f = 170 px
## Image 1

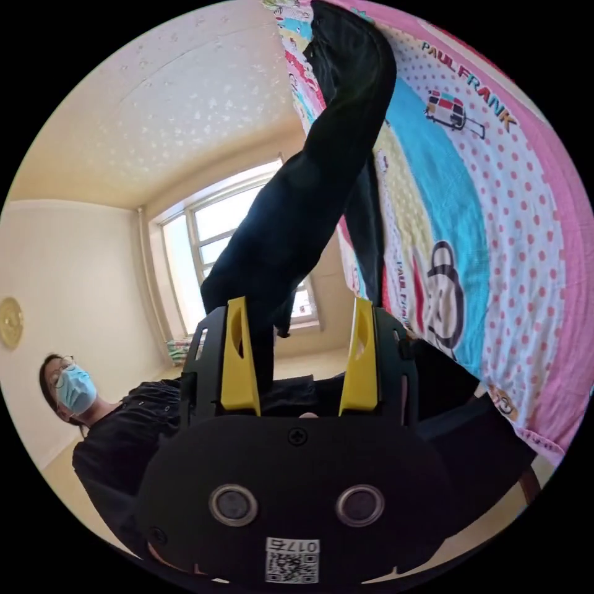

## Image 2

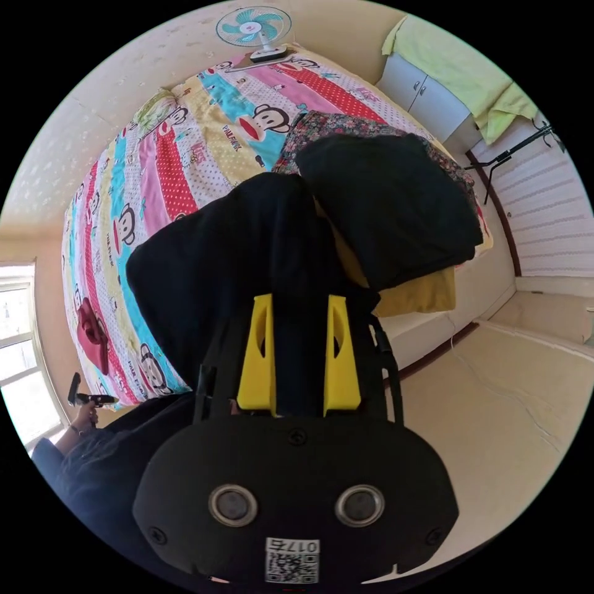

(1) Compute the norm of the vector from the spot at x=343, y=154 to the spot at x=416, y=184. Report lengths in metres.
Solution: 0.10 meters
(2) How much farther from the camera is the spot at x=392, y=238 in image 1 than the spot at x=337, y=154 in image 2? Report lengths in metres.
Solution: 0.28 meters
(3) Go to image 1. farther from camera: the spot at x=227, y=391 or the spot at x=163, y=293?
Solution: the spot at x=163, y=293
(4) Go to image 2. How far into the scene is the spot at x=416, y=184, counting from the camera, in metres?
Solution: 0.15 meters
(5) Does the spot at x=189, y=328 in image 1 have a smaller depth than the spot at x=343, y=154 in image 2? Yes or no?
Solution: no
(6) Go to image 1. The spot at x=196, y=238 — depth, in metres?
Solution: 2.23 meters
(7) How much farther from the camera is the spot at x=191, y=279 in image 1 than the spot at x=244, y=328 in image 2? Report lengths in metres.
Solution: 2.33 meters
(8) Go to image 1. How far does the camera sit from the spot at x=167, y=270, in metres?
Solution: 2.41 meters
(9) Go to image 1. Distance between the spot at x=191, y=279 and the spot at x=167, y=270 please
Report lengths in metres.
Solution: 0.55 meters
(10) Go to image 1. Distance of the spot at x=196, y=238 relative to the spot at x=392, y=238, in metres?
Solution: 2.63 meters
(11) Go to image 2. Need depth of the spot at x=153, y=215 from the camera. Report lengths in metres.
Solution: 0.38 meters
